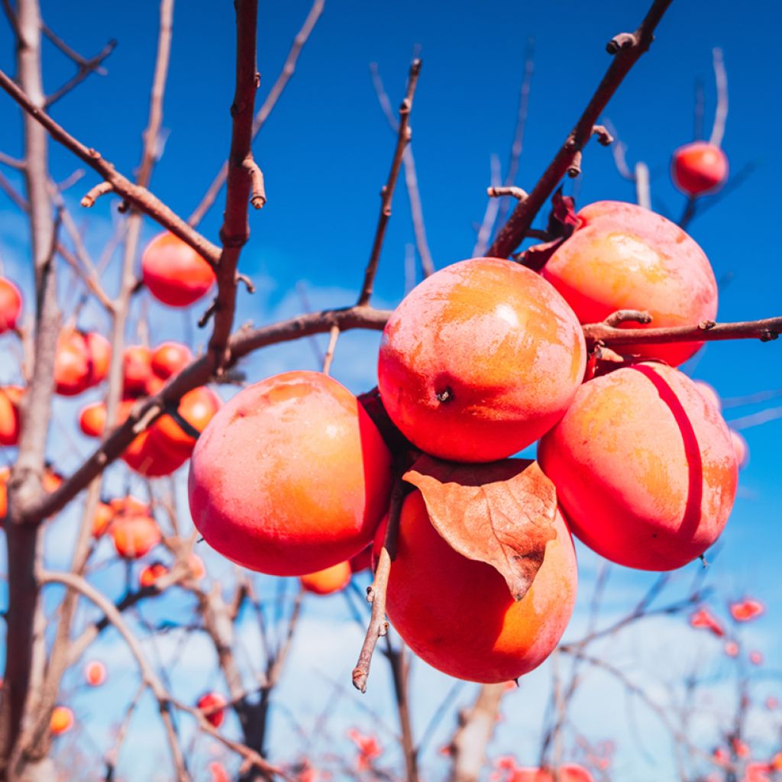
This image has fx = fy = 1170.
<question>What is the true length of the cluster of persimmon at <466, 437>, not its size in pixels? (in meters) Format: JSON</question>
<answer>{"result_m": 0.178}</answer>
<question>check: width of the dried brown leaf at <491, 512> < 0.02 metres? Format: JSON</question>
<answer>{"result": false}</answer>
<question>How wide is the persimmon fruit at <290, 476> from the gripper's point of view? (in meters) Format: JSON</question>
<answer>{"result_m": 0.069}</answer>
<question>Judging by the image, how wide do you think the ripe orange persimmon at <479, 361> is? (in meters) Format: JSON</question>
<answer>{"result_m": 0.067}</answer>
<question>I'm curious how long the thin twig at <389, 184> is. (in meters) Format: JSON</question>
<answer>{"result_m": 0.106}</answer>
